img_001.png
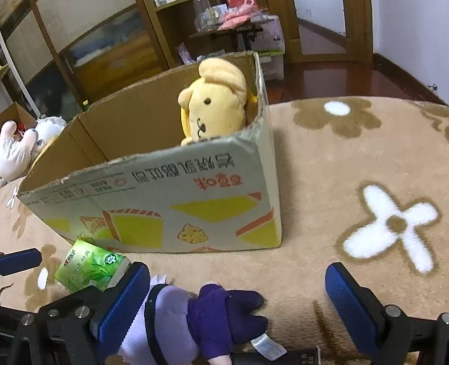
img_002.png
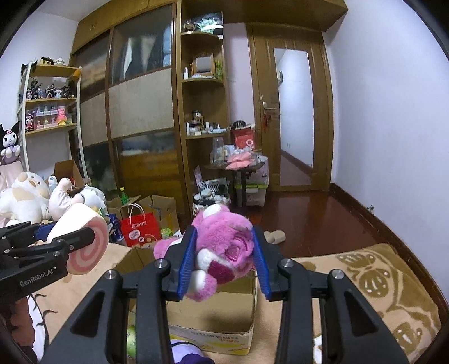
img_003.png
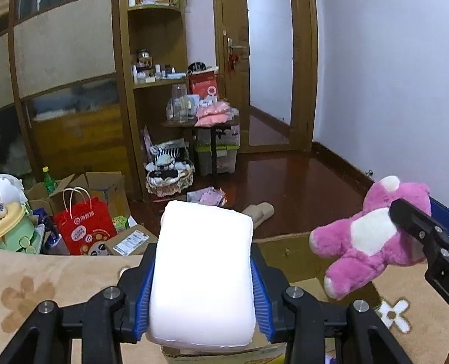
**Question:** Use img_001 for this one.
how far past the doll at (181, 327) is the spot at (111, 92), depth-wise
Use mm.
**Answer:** 1183 mm

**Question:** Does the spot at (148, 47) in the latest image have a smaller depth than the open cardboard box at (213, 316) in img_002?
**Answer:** Nope

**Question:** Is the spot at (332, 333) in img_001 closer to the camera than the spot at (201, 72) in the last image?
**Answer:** Yep

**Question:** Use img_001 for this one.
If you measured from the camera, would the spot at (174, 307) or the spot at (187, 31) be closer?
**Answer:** The spot at (174, 307)

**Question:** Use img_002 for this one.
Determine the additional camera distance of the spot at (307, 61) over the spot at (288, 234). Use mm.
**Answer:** 202 mm

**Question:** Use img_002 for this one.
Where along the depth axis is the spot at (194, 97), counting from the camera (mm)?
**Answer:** 1322 mm

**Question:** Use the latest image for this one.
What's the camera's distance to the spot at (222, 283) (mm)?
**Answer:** 88 mm

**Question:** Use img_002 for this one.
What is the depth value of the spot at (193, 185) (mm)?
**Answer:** 1379 mm

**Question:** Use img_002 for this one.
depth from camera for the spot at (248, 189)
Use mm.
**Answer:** 1501 mm

